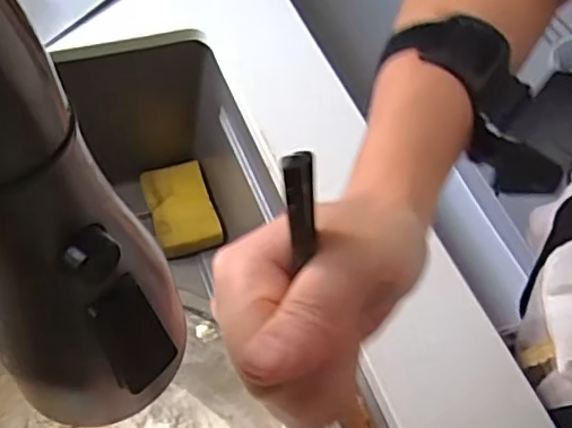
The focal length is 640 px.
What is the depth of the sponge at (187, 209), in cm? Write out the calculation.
Endpoints: (168, 167), (196, 254)
Real size ≈ 10.1 cm
Size in the image = √((196 - 168)² + (254 - 167)²) = 91 px
Distance from the camera = focal length · real size / size in the image = 640 · 10.1 / 91 = 71.0 cm
